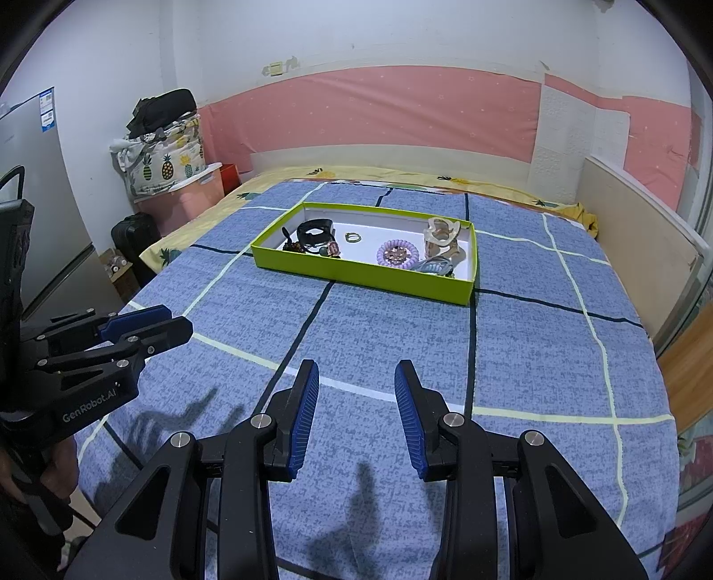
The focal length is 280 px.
The spot at (154, 239) is how far from the camera?
1. 1.243 m 2. 0.765 m 3. 0.471 m
Answer: 1.
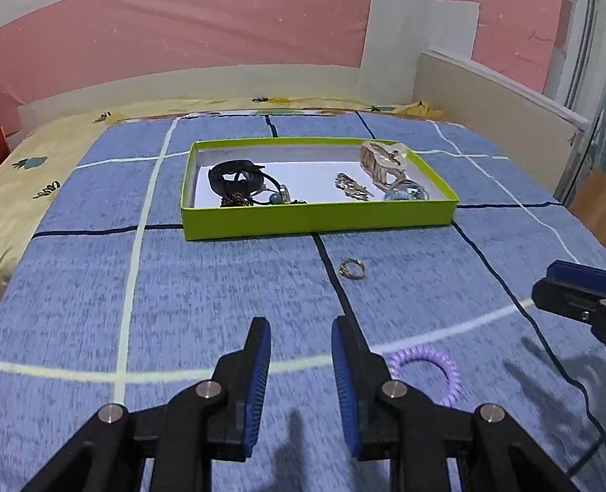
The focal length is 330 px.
The spot at (426, 32) is how far from the camera?
1. 1.284 m 2. 0.324 m 3. 0.645 m 4. 2.557 m
Answer: 1.
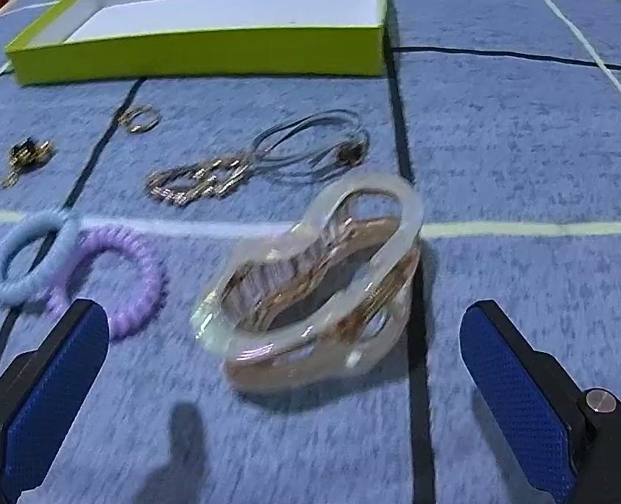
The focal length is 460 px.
The spot at (564, 187) is how far from the camera?
1. 0.197 m 2. 2.038 m 3. 0.429 m 4. 0.935 m
Answer: 1.
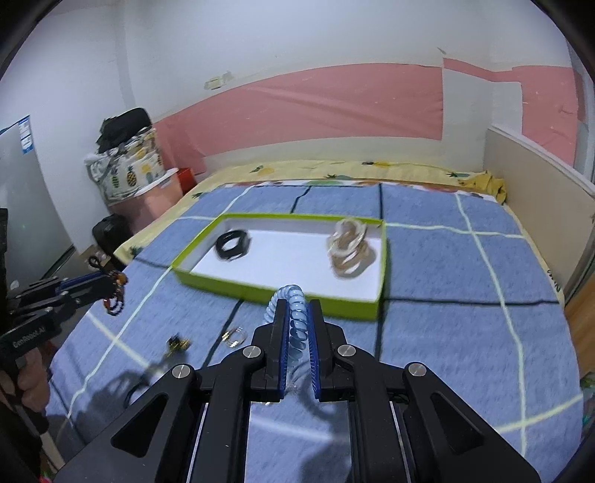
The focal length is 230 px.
The spot at (454, 361) is how far from the camera?
1. 0.105 m 2. 0.045 m 3. 0.069 m 4. 0.161 m
Answer: 4.
